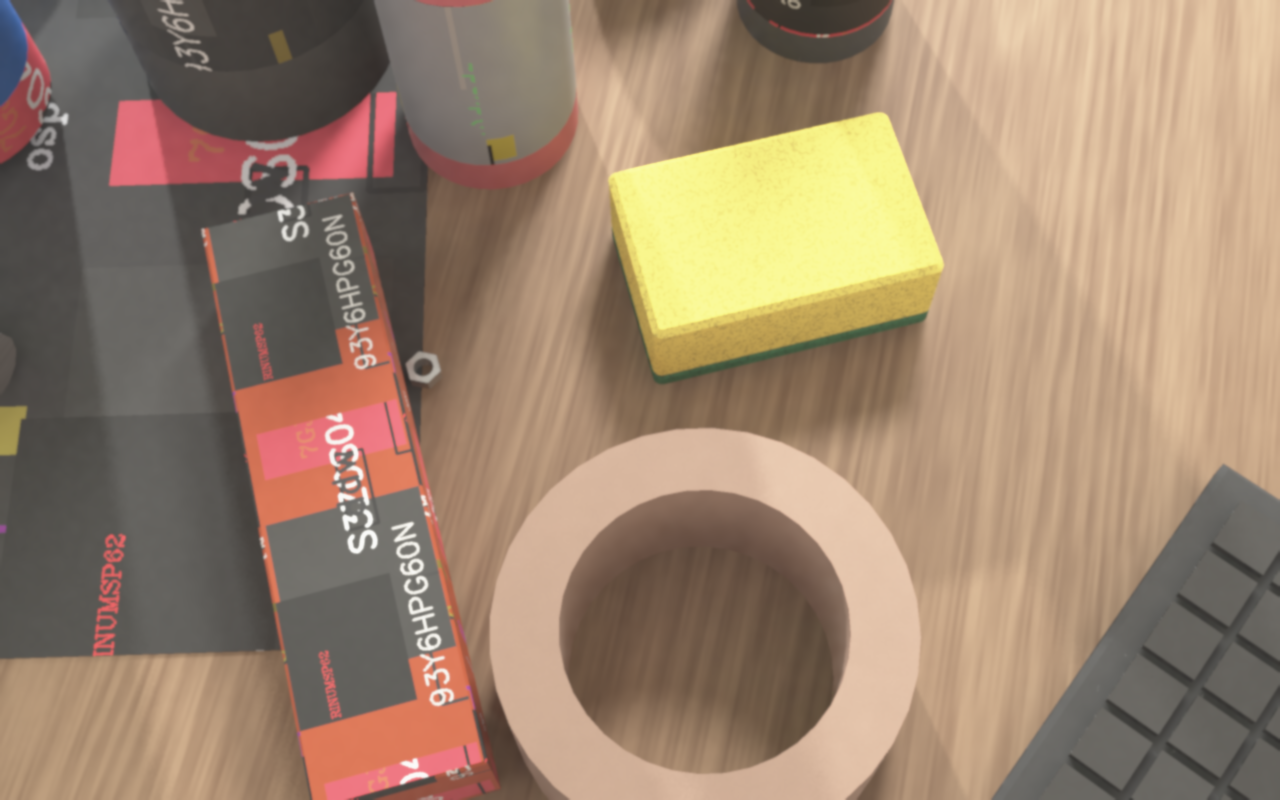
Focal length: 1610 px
**Question:** Need to know the nearer one: the spot at pixel column 535, row 716 or the sponge near column 773, row 247. Tell me briefly.
**Answer:** The spot at pixel column 535, row 716 is closest.

**Question:** Is the box near column 345, row 512 less than 30 cm away from where the picture was taken?
**Answer:** No

**Question:** How far are the sponge near column 773, row 247 and the spot at pixel column 267, row 4 from each other (cm)? No need to be exact. Tell me briefly.
**Answer:** The distance is about 17 cm.

**Question:** Say the depth of the spot at pixel column 830, row 320. (in cm) No need to be exact. Tell me briefly.
**Answer:** It's roughly 49 cm from the lens.

